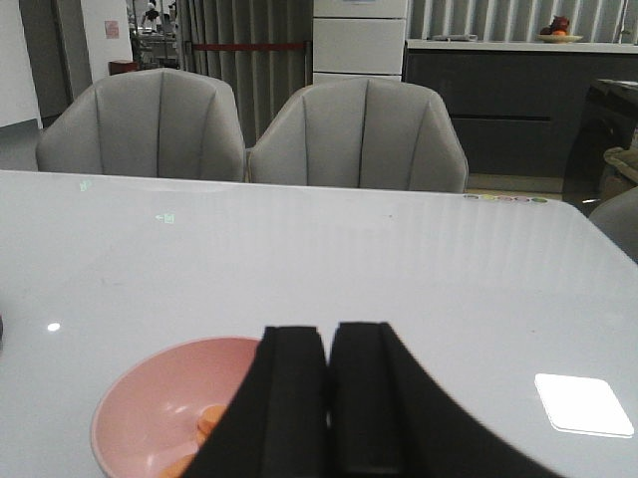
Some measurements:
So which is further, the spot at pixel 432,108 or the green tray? I'd need a view that shows the green tray, and this one doesn't.
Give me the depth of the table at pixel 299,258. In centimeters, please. 64.1 centimetres
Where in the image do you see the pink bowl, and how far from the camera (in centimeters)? 151,398, 37.4 centimetres
